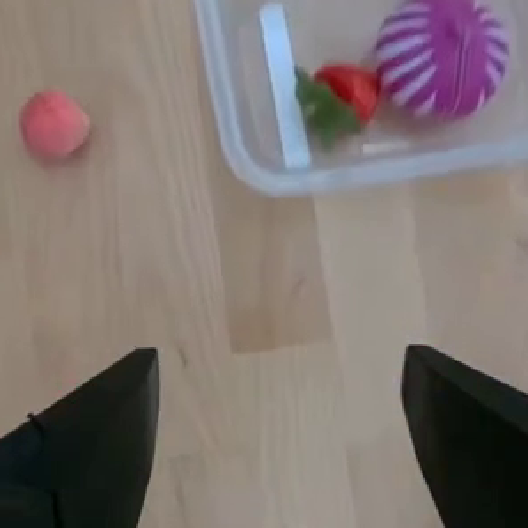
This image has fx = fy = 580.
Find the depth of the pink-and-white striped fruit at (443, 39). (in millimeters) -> approximately 234 millimeters
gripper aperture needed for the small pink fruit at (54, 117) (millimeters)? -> approximately 29 millimeters
